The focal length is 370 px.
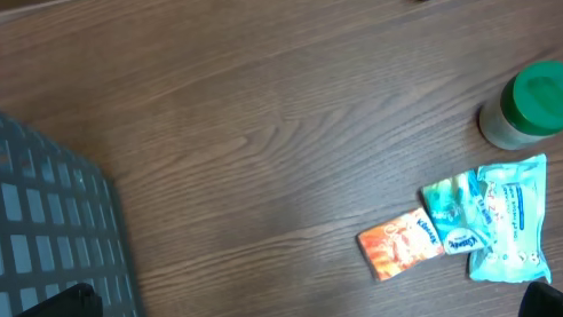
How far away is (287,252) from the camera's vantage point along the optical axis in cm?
40.9

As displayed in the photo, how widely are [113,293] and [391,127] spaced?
37.7cm

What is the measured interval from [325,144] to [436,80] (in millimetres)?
149

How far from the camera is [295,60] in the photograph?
45.6 centimetres

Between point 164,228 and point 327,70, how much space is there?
10.53 inches

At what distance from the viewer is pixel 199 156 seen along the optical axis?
447mm

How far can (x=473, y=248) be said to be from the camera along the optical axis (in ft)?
1.16

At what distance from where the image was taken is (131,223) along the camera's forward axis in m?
0.44

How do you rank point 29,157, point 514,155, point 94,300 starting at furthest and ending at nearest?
1. point 514,155
2. point 29,157
3. point 94,300

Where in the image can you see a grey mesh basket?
[10, 230]

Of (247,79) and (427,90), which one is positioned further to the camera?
(247,79)

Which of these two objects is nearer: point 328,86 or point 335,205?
point 335,205

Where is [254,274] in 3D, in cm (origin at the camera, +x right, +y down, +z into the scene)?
(-2.9, 12.8, 40.9)

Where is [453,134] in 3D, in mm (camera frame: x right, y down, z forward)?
(194, -27, 411)

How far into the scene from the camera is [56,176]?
31.9 centimetres

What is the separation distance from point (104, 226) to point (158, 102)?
16.9 cm

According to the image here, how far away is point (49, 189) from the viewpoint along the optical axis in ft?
0.99

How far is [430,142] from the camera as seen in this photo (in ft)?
1.35
